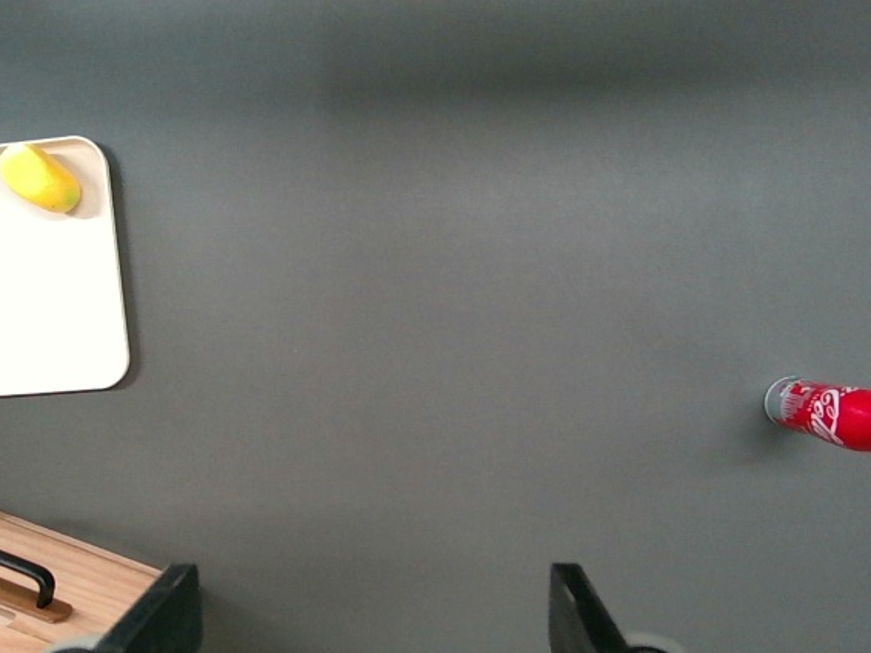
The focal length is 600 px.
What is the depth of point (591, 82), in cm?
57.9
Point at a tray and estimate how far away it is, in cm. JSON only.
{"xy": [14, 284], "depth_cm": 64.0}
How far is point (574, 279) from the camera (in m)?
0.596
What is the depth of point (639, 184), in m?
0.583
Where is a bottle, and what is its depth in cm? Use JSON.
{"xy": [848, 416], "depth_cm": 47.3}
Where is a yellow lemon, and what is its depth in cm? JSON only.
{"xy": [37, 177], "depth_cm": 58.4}
